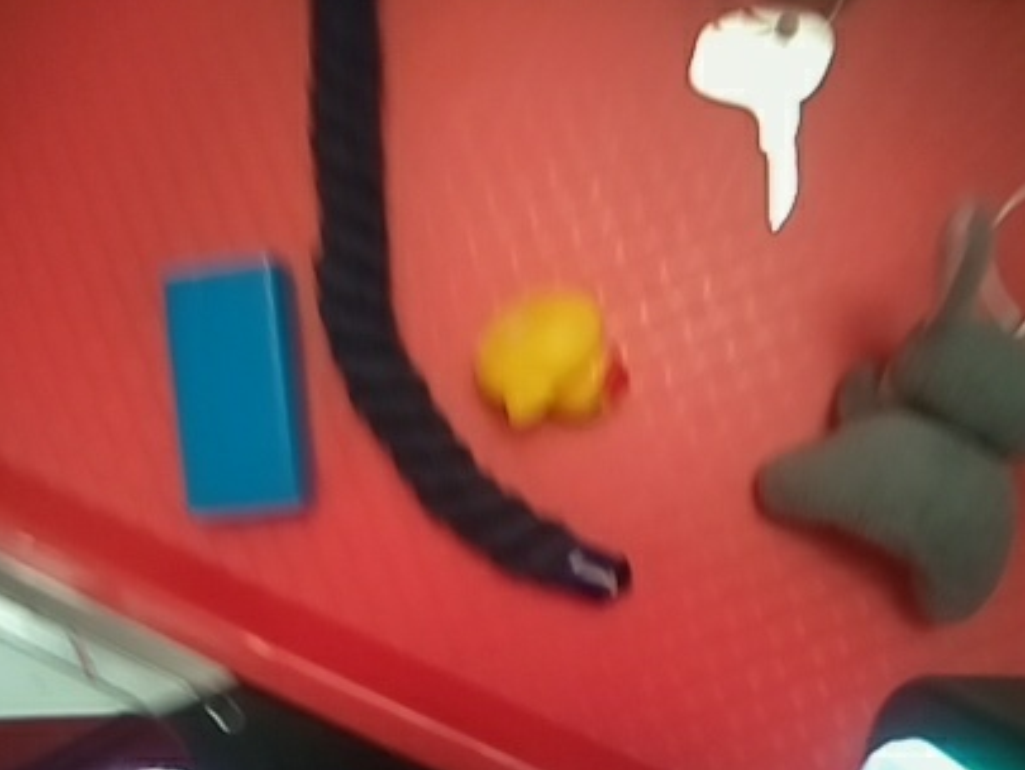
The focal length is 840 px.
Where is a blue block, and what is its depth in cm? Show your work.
Location: (229, 312)
Opposite edges: (227, 265), (251, 515)
Size in the image = sqrt((251 - 227)^2 + (515 - 265)^2) = 251 px
Physical size: about 6.3 cm
Depth = focal length * physical size / size in the image = 840 * 6.3 / 251 = 21.1 cm
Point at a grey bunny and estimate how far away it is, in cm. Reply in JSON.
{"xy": [909, 477], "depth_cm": 17.4}
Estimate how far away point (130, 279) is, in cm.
22.0
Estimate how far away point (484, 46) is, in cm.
21.4
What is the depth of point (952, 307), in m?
0.170
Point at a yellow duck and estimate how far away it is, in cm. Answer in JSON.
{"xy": [545, 363], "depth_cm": 18.8}
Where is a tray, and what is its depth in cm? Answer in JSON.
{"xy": [21, 92], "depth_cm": 22.4}
